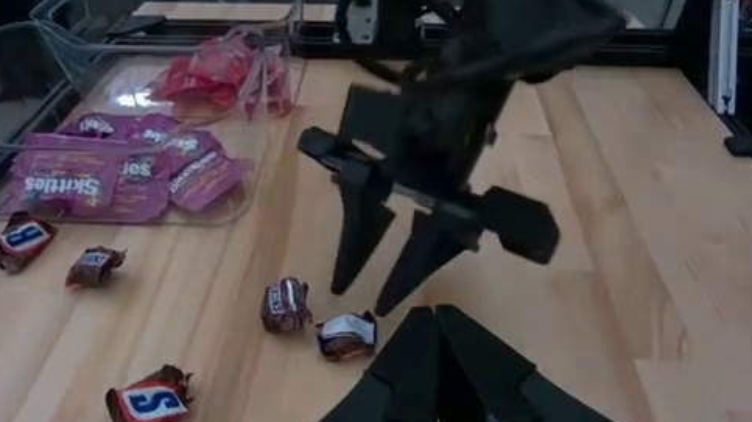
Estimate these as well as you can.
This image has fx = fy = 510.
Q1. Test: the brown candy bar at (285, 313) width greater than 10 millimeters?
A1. Yes

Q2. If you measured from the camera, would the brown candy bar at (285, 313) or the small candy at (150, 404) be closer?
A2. The small candy

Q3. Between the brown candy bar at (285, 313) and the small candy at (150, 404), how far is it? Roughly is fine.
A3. 97 millimeters

